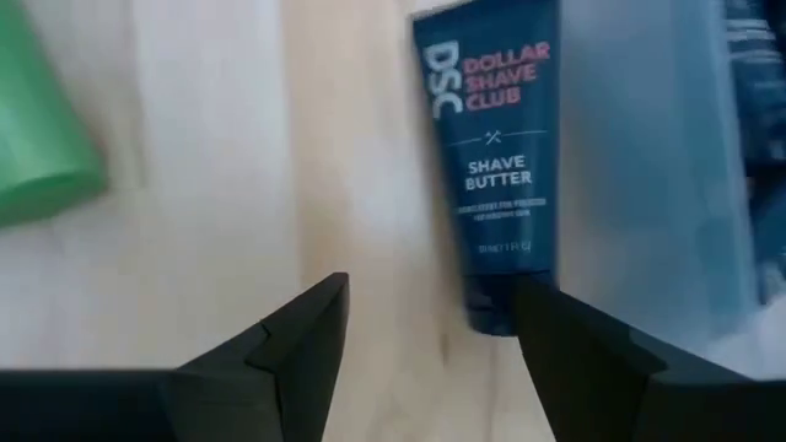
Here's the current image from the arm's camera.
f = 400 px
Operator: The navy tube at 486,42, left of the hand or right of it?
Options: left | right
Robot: right
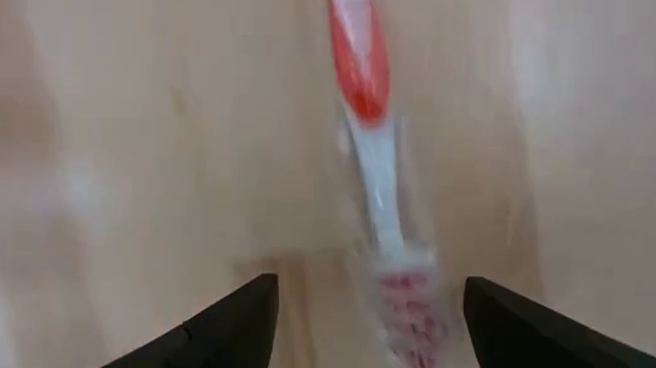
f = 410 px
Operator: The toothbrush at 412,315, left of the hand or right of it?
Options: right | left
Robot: right
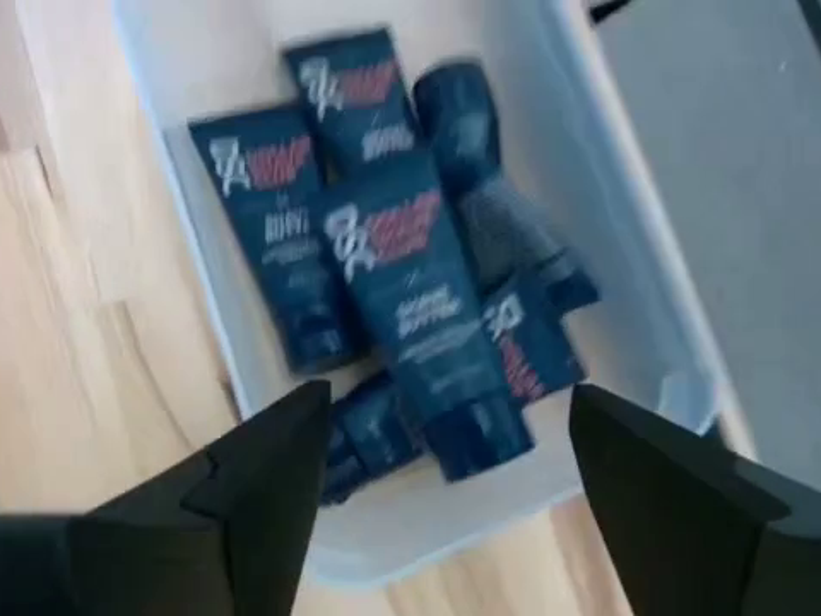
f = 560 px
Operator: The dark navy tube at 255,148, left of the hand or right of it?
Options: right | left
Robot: left
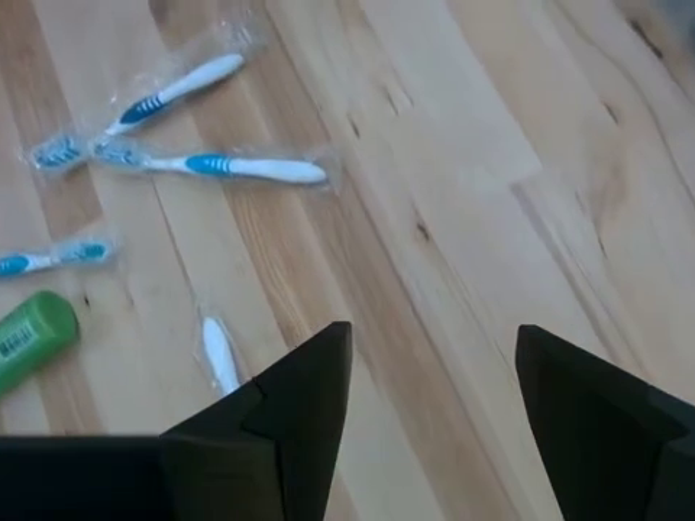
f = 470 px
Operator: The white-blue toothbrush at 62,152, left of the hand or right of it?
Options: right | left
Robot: left
